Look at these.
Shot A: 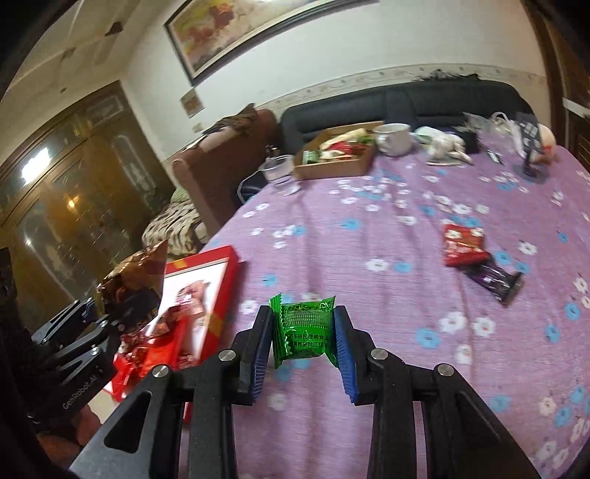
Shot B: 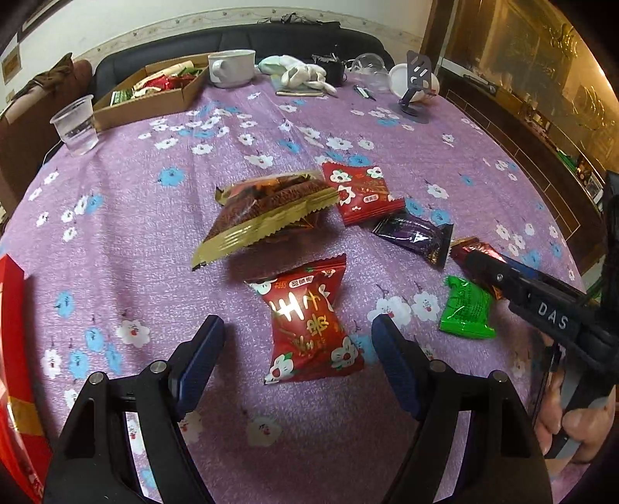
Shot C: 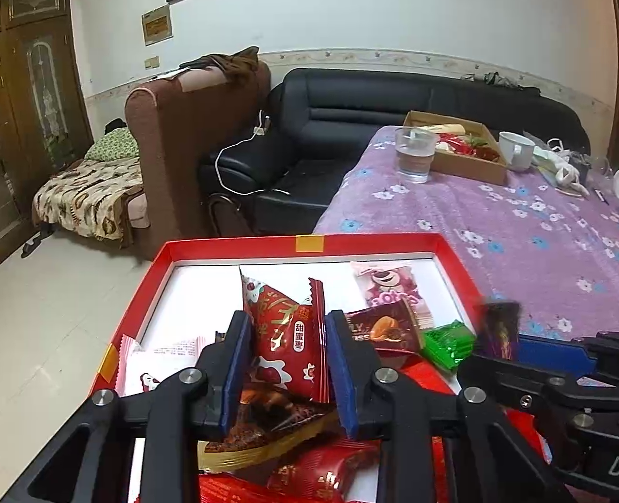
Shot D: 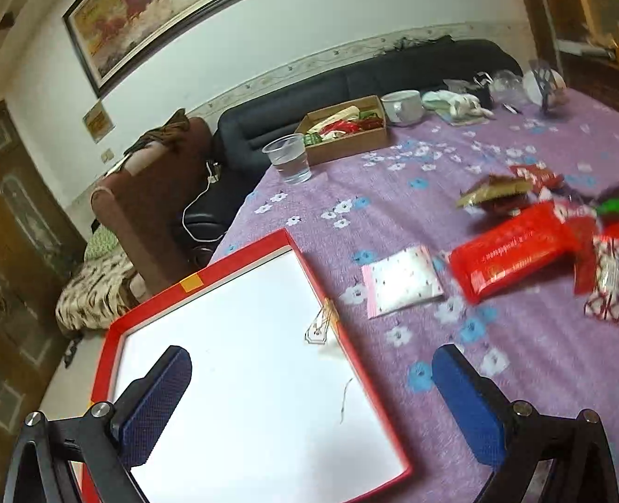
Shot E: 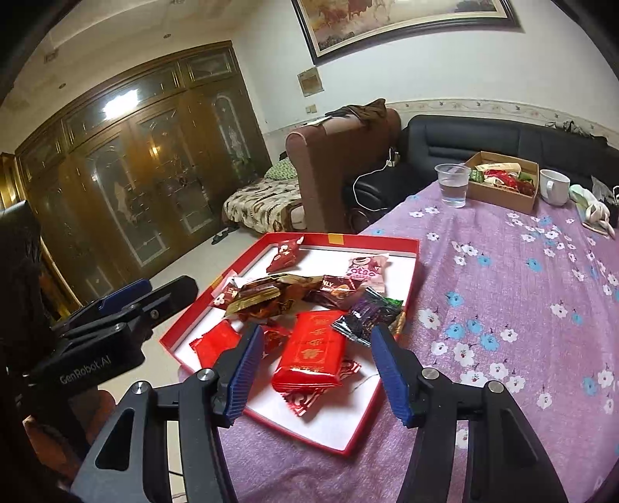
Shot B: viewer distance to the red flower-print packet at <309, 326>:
10 cm
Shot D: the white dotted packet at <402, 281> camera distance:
22 cm
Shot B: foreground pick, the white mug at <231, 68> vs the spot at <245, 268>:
The spot at <245, 268>
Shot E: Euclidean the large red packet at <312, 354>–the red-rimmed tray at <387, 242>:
19 cm
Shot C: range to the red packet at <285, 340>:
11 cm
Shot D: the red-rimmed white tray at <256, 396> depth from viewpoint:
19 cm
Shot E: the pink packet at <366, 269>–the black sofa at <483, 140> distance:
141 cm
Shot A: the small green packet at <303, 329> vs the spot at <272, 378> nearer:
The small green packet at <303, 329>
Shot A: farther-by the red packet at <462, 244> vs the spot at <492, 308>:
5 cm
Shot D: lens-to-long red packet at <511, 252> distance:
18 cm
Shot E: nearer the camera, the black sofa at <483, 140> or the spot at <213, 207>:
The black sofa at <483, 140>
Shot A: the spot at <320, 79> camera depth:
133 cm
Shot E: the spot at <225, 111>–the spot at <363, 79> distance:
185 cm
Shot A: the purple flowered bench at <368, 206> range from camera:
34 cm
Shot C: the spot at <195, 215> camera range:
127 cm
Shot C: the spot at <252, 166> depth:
117 cm
